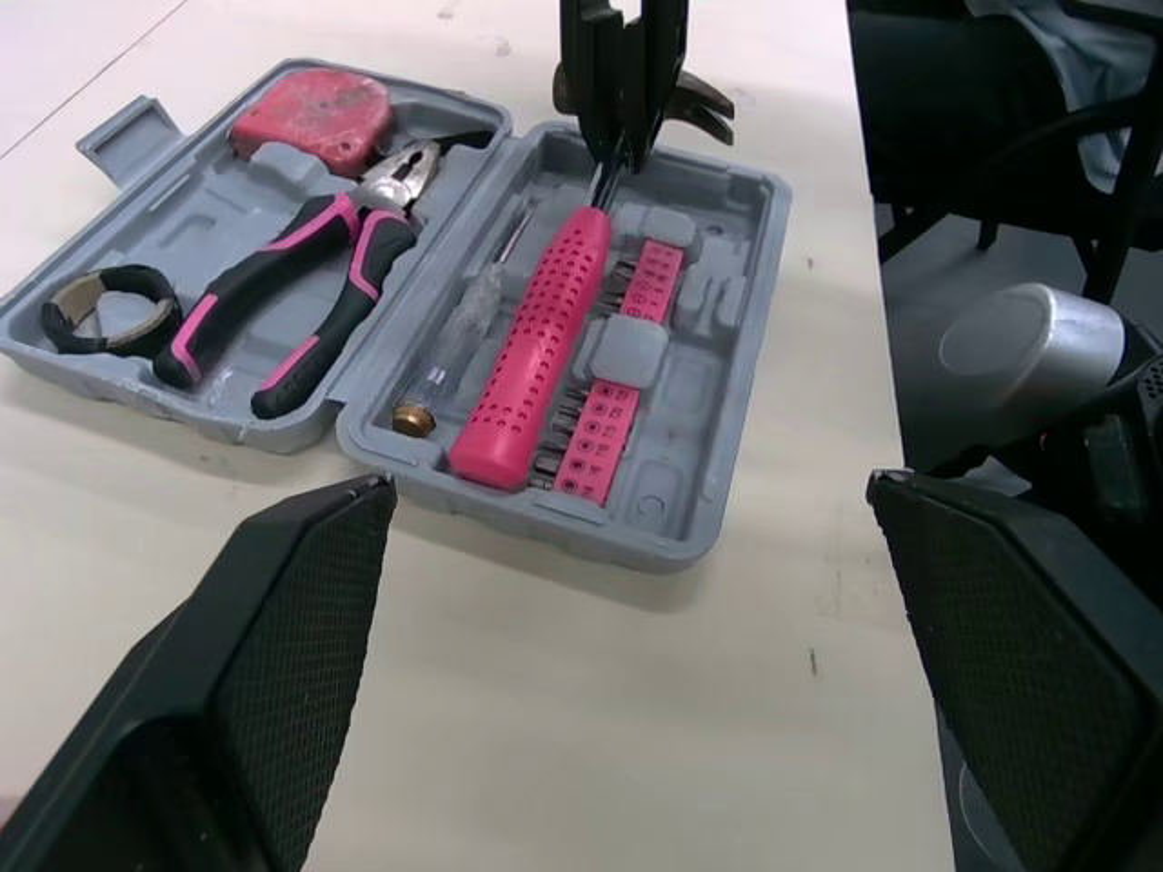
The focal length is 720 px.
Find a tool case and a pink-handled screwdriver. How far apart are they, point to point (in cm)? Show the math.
Tool case: pixel (195, 208), depth ≈ 28.4 cm
Pink-handled screwdriver: pixel (495, 445), depth ≈ 21.6 cm
Gap across the image ≈ 15.9 cm
Depth gap = 28.4 - 21.6 = 6.8 cm
Total distance = sqrt(gap across the image^2 + depth gap^2) = sqrt(15.9^2 + 6.8^2) = 17.3 cm
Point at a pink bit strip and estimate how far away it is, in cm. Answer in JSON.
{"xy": [277, 376], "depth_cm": 22.9}
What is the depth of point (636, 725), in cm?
19.1
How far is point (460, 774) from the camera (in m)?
0.181
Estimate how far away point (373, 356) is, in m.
0.239
